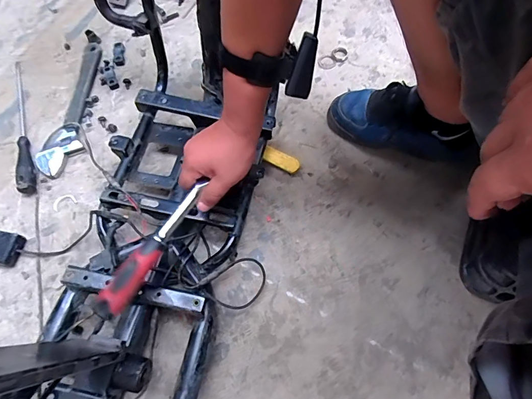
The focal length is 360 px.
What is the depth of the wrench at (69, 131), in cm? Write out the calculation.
Edge pixels: (101, 48), (43, 174)
True size parallel to the image plane ≈ 26.0 cm
Size in pixels = √((101 - 43)² + (174 - 48)²) = 139 px
Depth = focal length × true size / size in pixels = 360 × 26.0 / 139 = 67.3 cm
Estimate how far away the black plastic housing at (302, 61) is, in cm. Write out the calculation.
Edge pixels: (309, 32), (296, 97)
True size parallel to the image plane ≈ 7.6 cm
Size in pixels = √((309 - 296)² + (97 - 32)²) = 66 px
Depth = focal length × true size / size in pixels = 360 × 7.6 / 66 = 41.5 cm
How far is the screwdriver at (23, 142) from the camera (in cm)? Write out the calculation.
Edge pixels: (19, 62), (20, 192)
True size parallel to the image plane ≈ 23.7 cm
Size in pixels = √((20 - 19)² + (192 - 62)²) = 130 px
Depth = focal length × true size / size in pixels = 360 × 23.7 / 130 = 65.6 cm
